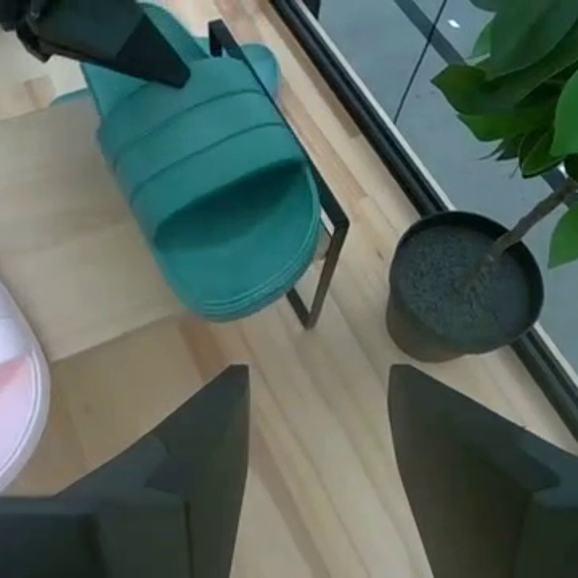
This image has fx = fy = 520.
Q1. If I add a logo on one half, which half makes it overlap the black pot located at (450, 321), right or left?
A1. Right

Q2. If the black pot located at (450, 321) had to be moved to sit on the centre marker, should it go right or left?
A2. Left

